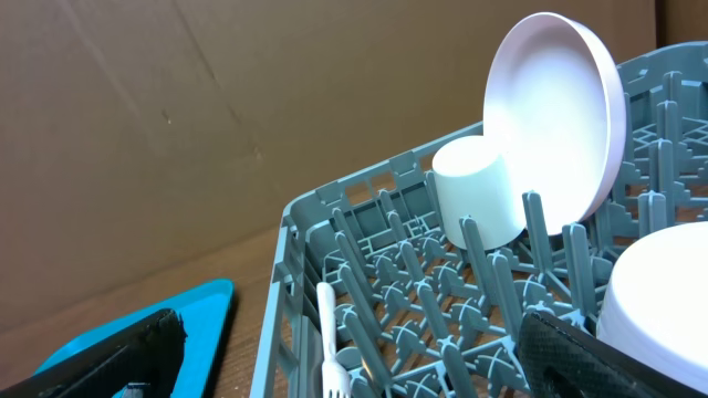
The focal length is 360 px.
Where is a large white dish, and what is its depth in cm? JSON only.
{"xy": [554, 95], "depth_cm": 30.1}
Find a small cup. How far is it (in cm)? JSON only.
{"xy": [478, 195], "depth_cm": 29.5}
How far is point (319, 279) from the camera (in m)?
0.408
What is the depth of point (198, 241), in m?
0.651
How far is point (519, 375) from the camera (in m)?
0.228
